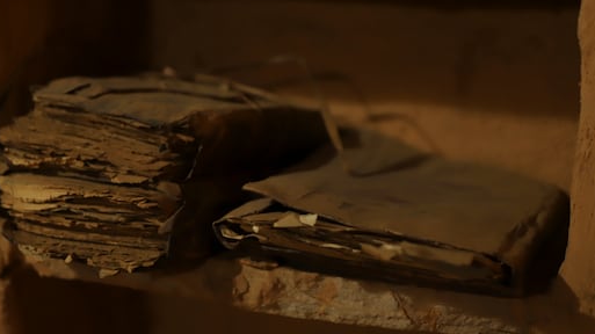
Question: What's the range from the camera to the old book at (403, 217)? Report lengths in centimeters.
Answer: Around 76.0 cm

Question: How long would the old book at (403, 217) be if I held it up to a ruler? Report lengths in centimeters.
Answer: Around 23.0 cm

